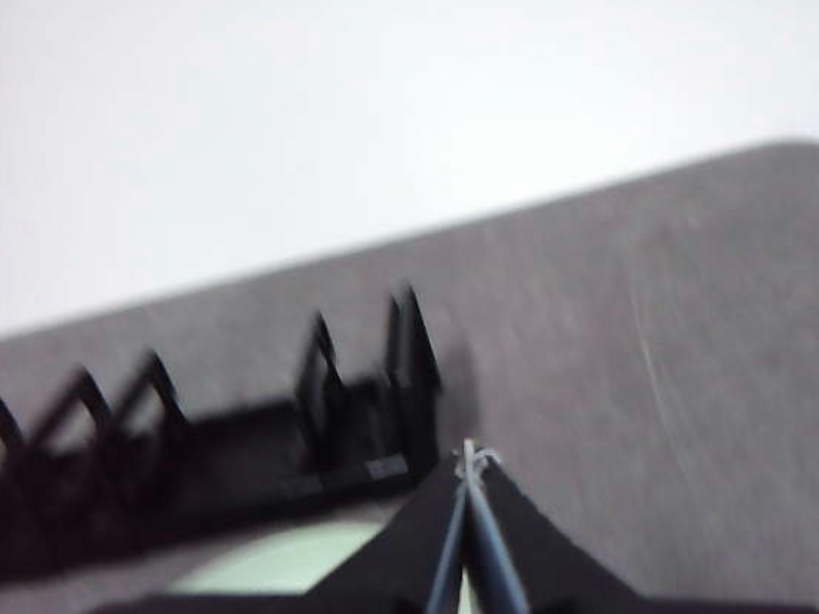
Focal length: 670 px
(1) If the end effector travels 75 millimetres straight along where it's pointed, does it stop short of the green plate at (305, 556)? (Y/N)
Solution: Y
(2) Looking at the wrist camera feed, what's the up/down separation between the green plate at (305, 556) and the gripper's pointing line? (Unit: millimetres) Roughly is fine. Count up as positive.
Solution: -171
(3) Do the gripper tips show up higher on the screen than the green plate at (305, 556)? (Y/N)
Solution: Y
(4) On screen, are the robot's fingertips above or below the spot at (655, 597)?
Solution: above
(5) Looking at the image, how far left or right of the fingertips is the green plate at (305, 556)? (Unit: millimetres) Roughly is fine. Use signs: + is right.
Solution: -91
